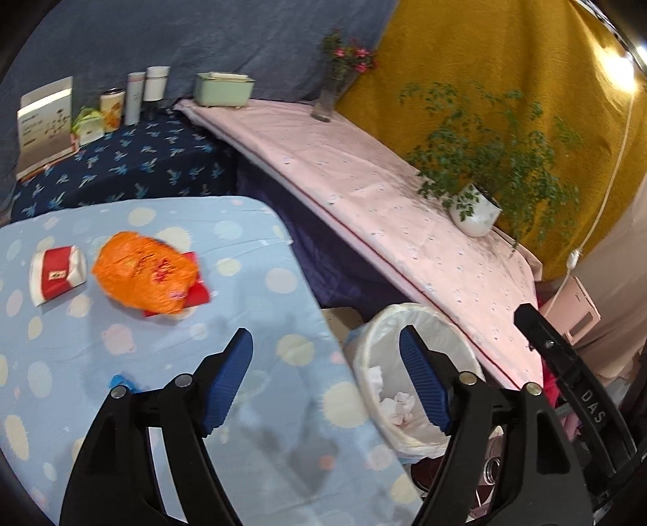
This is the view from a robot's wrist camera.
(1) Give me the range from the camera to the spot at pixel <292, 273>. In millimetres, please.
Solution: Roughly 376 millimetres
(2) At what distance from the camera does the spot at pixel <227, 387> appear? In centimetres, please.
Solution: Roughly 8.1 centimetres
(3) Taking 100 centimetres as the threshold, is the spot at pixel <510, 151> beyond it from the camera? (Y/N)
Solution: N
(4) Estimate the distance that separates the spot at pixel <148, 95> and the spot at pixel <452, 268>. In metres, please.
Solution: Roughly 1.065 metres
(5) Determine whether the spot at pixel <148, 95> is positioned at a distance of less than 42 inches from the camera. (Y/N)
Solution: Y
